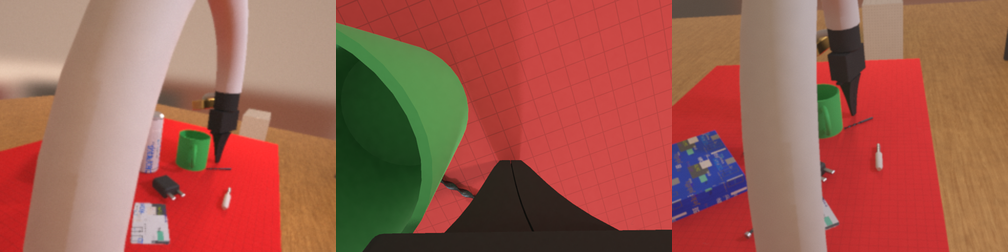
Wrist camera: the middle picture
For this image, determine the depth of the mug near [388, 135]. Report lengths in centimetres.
Roughly 13.3 cm.
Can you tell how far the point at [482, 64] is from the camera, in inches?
Roughly 5.0 in.
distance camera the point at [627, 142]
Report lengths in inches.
Roughly 5.7 in.
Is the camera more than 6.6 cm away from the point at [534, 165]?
Yes.
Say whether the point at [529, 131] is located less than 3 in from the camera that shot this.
No.
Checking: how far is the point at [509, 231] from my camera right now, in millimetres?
Roughly 56 mm.
